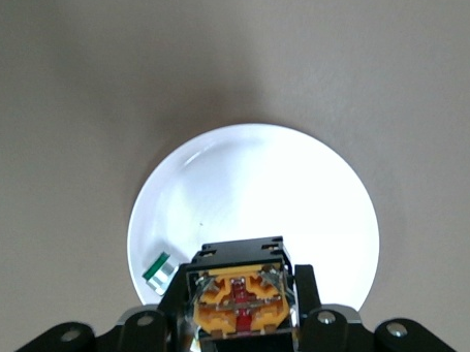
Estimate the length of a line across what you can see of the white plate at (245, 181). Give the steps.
Actual span ~ 17.8 cm
Edge pixels: (132, 211), (375, 218)
Span in the image = sqrt((375 - 132)**2 + (218 - 211)**2) = 243 px
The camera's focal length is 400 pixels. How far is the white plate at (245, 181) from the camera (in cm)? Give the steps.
Distance from the camera = focal length * actual span / span in the image = 400 * 17.8 / 243 = 29.3 cm
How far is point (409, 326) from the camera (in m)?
0.107
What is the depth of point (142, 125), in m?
0.297
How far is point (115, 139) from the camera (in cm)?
29.7
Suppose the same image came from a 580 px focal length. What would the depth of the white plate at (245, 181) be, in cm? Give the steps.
Distance from the camera = focal length * actual span / span in the image = 580 * 17.8 / 243 = 42.5 cm
